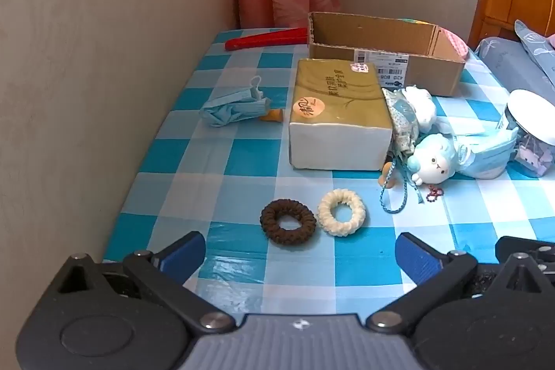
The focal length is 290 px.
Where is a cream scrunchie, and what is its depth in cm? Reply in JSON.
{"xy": [341, 212], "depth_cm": 26.6}
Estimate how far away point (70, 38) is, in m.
0.17
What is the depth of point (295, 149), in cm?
28.1
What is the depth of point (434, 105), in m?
0.31
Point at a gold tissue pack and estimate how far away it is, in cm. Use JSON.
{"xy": [337, 112], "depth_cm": 26.7}
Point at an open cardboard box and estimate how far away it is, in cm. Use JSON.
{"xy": [386, 54], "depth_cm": 35.5}
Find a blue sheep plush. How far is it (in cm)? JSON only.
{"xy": [435, 164], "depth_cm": 25.8}
